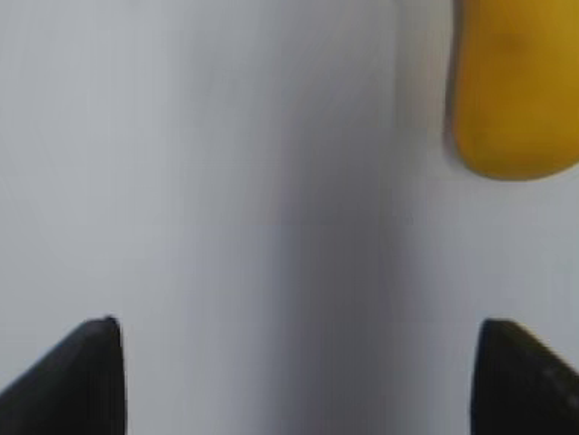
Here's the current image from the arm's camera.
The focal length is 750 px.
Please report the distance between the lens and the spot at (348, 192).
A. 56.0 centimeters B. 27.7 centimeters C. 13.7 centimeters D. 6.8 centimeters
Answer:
B.
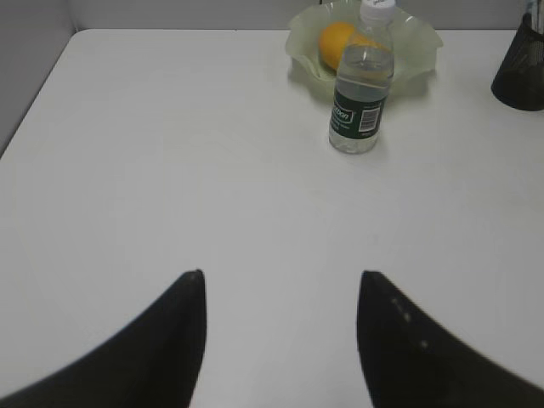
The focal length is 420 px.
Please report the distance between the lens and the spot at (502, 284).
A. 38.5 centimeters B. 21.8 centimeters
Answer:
A.
